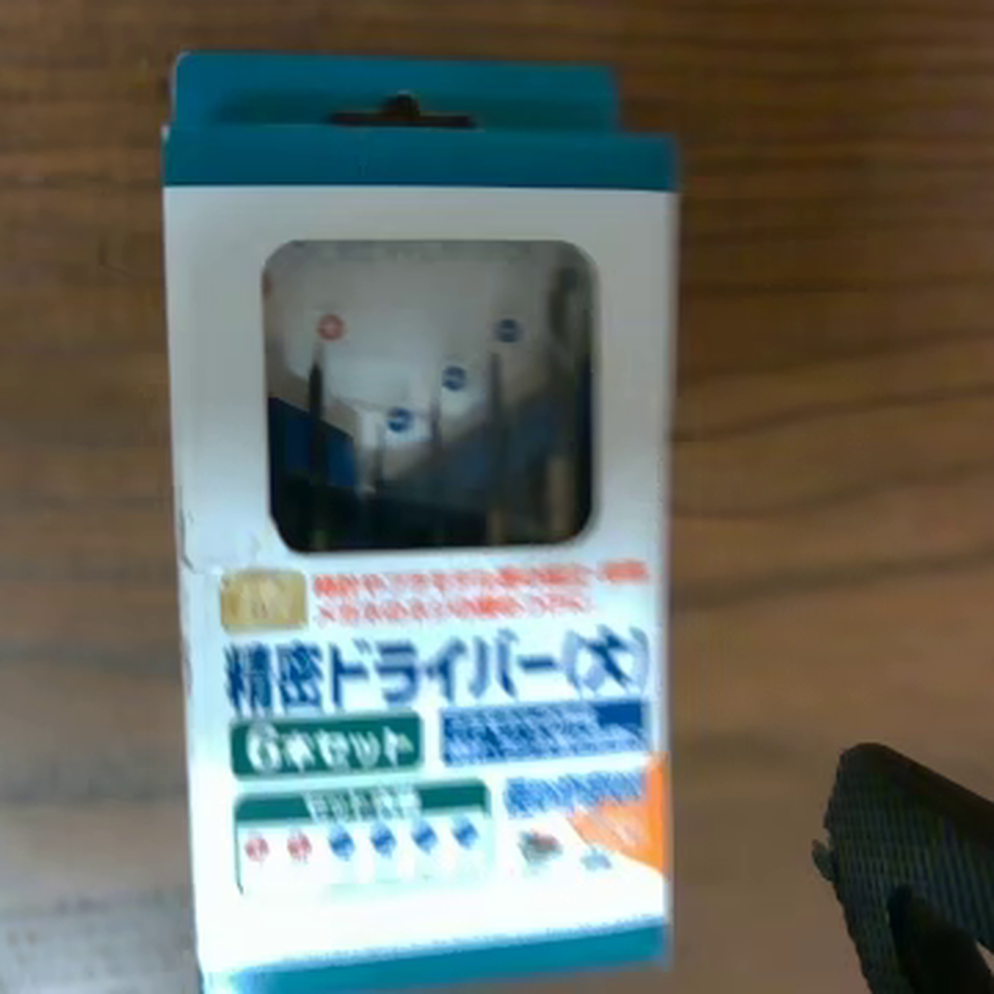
Looking at the image, how far left or right of the fingertips is the box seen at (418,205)? Roughly is fine.
4mm right
In the gripper frame, what's the up/down move from the current aim to the box?
Options: 56mm down | 56mm up
56mm up
How far in the gripper's pointing direction does the box lie beyond the fingertips?
Options: 233mm | 59mm | 117mm | 30mm
59mm
